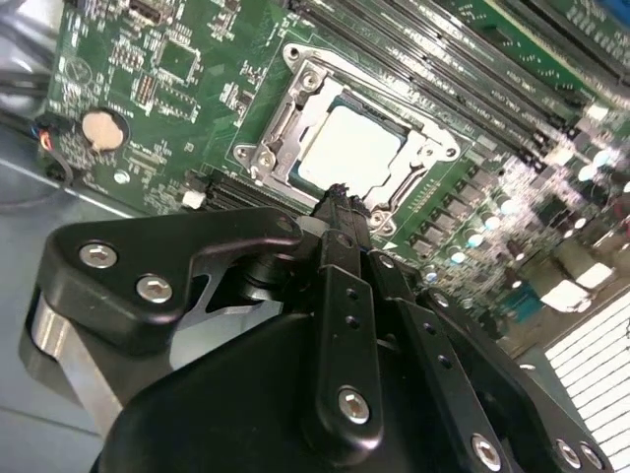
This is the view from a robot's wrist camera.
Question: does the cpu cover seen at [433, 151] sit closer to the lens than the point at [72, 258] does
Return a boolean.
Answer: false

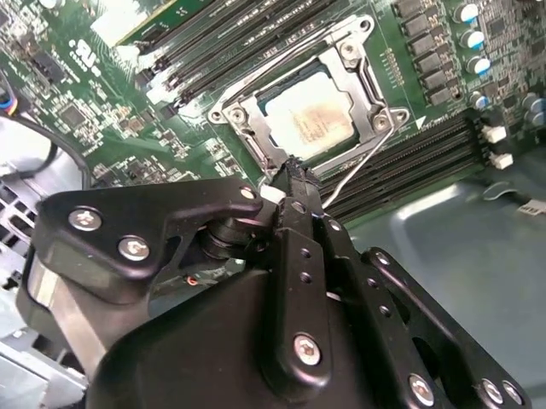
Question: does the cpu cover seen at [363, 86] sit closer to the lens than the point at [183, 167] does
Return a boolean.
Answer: true

